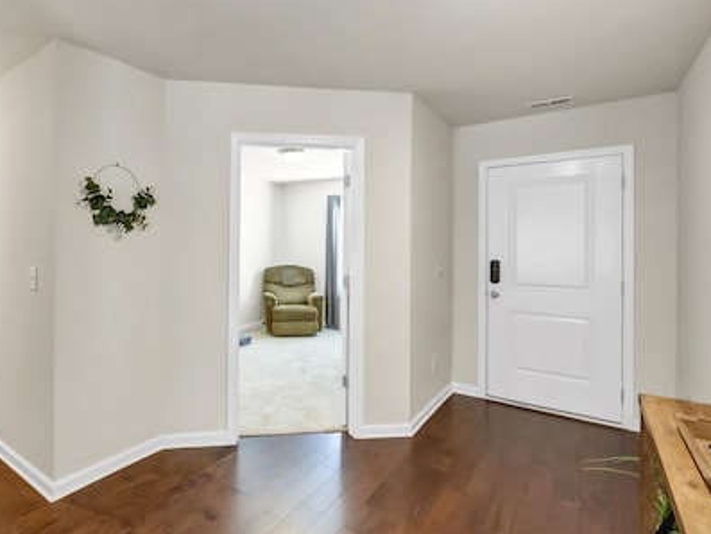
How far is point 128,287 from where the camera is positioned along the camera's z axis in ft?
7.85

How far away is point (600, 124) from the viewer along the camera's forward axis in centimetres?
358

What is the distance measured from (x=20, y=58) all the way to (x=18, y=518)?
244cm

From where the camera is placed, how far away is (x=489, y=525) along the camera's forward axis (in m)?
2.32

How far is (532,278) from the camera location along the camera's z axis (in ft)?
12.7

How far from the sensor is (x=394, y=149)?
3104 mm

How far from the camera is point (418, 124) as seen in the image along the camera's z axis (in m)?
3.23

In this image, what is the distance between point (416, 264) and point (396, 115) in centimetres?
108

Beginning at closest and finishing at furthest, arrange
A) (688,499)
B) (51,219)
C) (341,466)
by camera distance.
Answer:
(688,499) < (51,219) < (341,466)

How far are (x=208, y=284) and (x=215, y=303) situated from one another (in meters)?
0.14

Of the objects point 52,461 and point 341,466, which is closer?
point 52,461

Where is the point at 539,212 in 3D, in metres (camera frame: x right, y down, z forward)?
(1.42, -0.47, 3.81)

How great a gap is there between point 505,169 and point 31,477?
400cm

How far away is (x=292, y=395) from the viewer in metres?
3.86

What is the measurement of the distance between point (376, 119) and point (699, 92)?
1.76 meters

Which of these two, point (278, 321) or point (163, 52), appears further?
point (278, 321)

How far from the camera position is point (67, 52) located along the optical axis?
197 centimetres

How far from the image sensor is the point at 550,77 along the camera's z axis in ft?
9.65

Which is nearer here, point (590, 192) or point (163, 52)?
point (163, 52)

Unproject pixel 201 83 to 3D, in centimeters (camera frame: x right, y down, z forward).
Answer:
(-102, -121, 261)

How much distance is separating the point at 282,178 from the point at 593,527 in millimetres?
5706

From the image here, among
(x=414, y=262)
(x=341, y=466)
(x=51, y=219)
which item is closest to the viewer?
(x=51, y=219)

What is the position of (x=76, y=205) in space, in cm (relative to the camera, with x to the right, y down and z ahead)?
(-151, -33, 207)
